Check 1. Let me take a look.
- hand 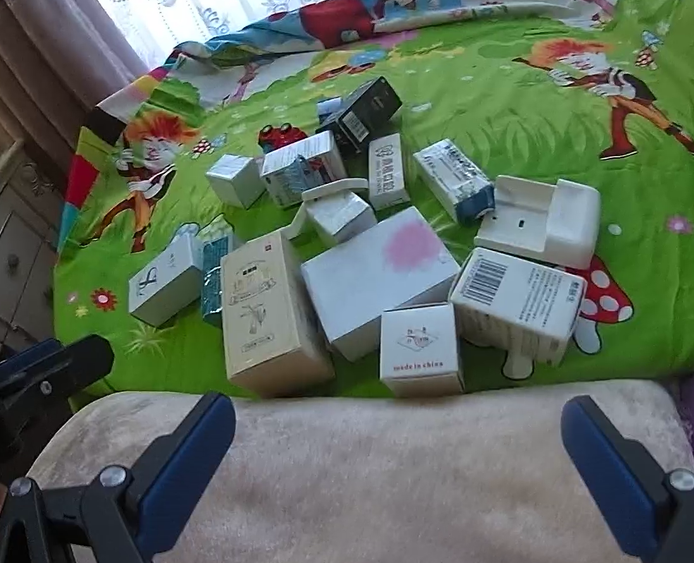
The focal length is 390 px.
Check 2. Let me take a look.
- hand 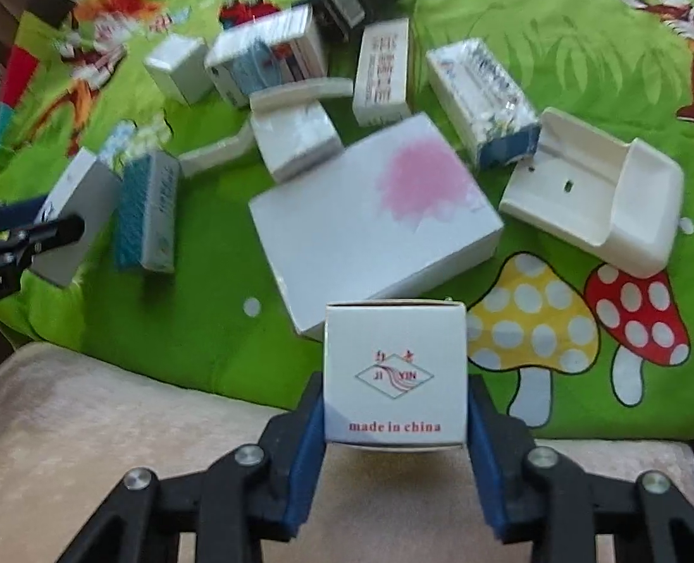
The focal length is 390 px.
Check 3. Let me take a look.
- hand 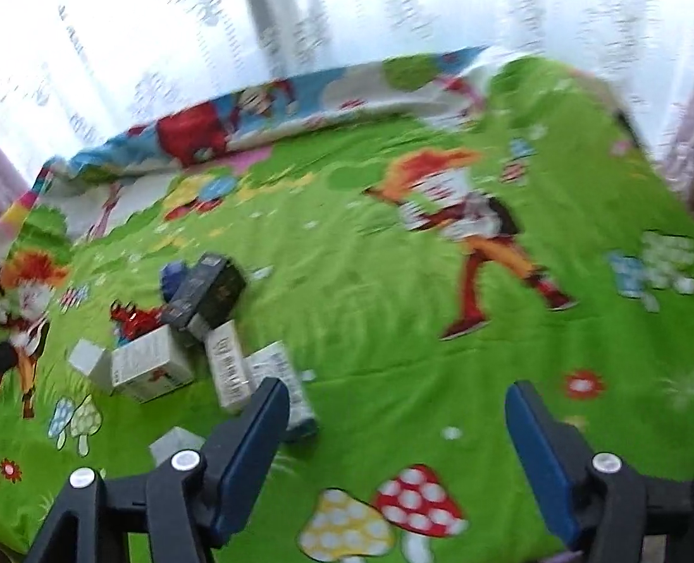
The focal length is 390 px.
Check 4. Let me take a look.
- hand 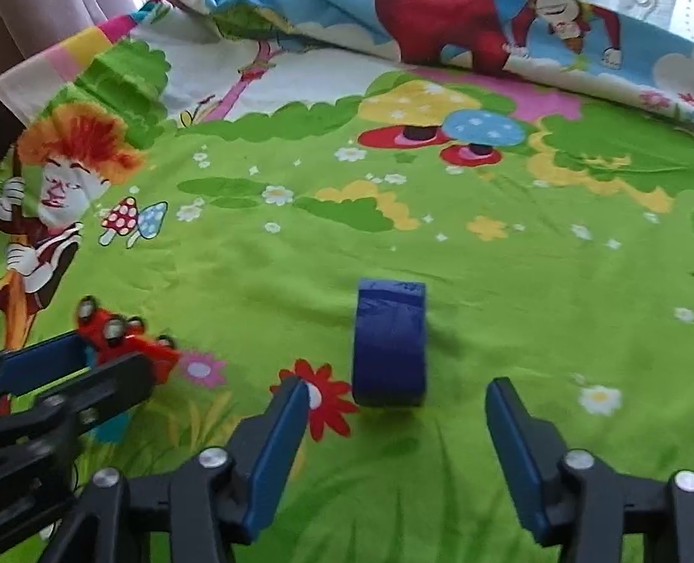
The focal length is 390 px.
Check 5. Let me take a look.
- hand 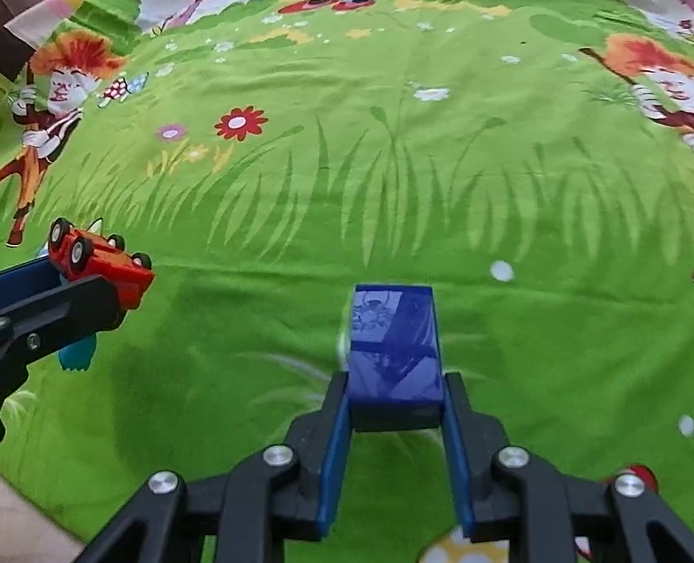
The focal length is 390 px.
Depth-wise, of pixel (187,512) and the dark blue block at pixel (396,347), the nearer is pixel (187,512).
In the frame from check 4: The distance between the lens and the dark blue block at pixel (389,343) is 6 in.
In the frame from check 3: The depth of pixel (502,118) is 16 in.
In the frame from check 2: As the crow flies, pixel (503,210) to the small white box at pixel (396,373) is 4 in.
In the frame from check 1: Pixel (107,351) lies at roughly 6 in from the camera.
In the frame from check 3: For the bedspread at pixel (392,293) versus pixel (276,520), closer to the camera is pixel (276,520).
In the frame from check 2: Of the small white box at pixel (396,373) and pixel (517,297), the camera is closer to the small white box at pixel (396,373).
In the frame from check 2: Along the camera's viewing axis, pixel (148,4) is 14 in out.
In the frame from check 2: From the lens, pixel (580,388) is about 5 in away.
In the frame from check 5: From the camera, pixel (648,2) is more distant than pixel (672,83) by 2 in.
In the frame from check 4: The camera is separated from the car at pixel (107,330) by 5 in.
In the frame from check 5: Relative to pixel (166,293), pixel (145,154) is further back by 2 in.
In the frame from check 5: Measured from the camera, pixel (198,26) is 13 in away.
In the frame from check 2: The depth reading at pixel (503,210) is 6 in.
